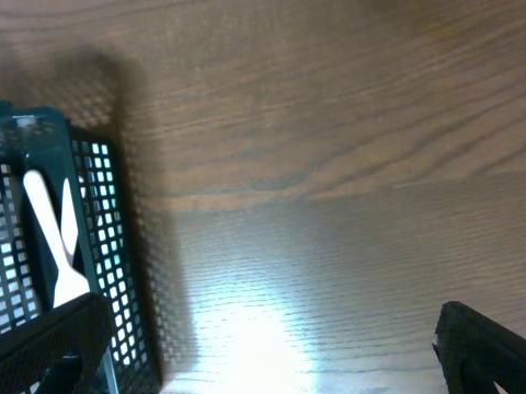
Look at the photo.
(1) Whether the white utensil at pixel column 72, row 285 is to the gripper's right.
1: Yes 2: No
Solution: 2
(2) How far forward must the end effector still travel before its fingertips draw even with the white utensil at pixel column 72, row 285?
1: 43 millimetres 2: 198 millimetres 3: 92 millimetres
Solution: 2
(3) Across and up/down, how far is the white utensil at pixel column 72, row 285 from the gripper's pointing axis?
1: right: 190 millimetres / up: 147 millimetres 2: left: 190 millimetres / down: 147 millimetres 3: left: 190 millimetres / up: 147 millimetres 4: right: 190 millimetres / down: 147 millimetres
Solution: 2
